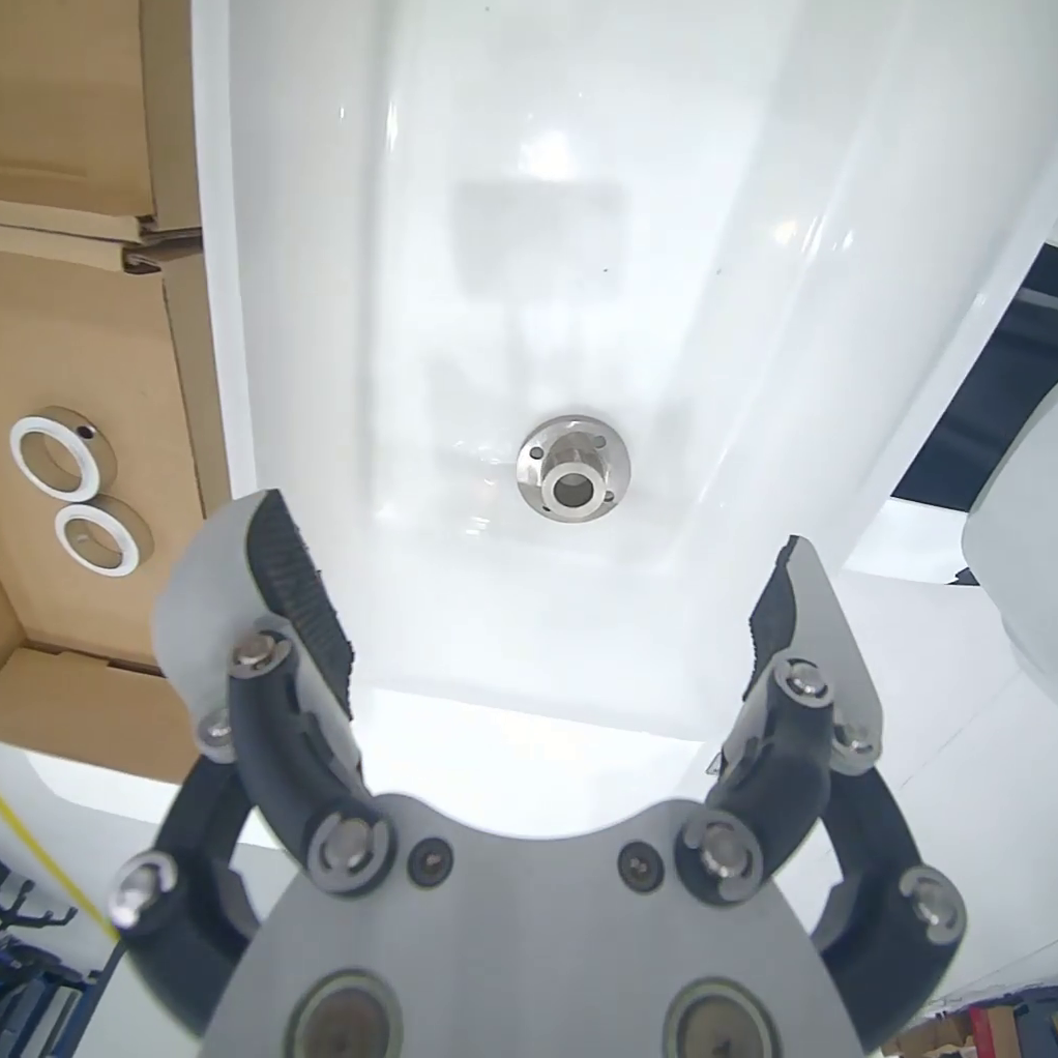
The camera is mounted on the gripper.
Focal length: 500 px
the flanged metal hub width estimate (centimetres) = 5.6
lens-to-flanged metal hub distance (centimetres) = 22.4
